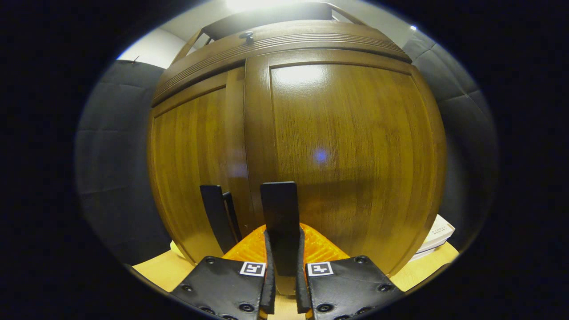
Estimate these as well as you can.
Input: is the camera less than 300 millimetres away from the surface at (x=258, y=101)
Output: yes
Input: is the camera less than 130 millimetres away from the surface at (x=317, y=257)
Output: yes
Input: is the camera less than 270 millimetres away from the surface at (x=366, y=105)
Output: yes
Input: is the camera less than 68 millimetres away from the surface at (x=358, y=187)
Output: no
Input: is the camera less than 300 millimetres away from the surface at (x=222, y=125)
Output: yes
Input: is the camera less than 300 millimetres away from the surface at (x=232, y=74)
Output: yes
